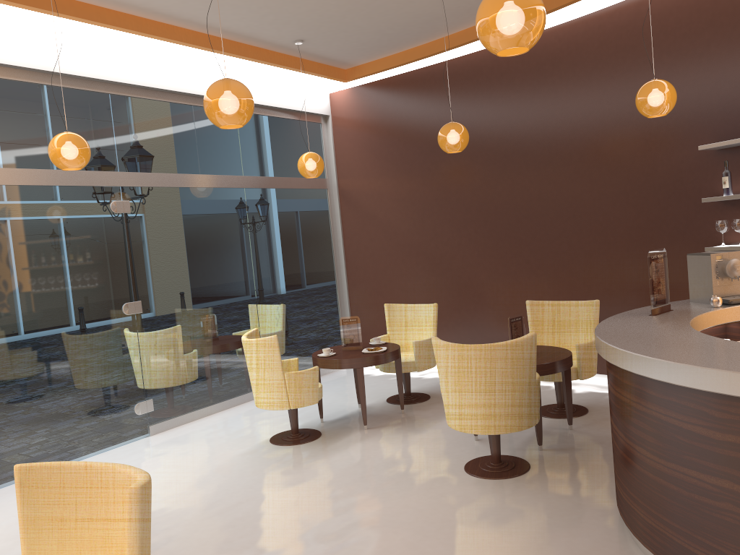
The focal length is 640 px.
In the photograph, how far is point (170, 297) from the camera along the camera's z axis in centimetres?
670

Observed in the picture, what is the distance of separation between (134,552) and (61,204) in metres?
4.48

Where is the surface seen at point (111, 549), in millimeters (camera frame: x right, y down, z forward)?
(-985, 1038, 2444)

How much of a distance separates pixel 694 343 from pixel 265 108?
6093 millimetres

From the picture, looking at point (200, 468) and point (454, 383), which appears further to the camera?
point (200, 468)

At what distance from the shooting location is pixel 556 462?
15.4 feet

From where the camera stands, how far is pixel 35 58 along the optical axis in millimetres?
5569

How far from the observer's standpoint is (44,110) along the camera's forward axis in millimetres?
5702

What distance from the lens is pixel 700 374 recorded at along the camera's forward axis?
2.65 m

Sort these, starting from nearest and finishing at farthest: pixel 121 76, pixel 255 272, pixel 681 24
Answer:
pixel 681 24, pixel 121 76, pixel 255 272

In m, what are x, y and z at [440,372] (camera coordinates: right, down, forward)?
(0.50, 0.68, 4.55)

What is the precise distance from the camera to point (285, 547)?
12.4 feet

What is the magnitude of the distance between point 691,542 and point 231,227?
18.9ft

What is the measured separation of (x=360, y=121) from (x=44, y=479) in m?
6.81

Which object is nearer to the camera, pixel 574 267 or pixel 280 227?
pixel 574 267

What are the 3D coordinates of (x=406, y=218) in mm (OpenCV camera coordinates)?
(472, -762, 8288)

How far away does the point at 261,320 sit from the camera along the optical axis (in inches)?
304

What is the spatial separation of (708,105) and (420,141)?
337 cm

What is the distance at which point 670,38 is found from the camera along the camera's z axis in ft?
19.1

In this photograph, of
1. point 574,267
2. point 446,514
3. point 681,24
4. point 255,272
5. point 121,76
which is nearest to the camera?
point 446,514

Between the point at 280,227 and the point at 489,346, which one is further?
the point at 280,227

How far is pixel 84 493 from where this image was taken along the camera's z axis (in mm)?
2486

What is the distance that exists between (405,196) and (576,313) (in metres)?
2.98
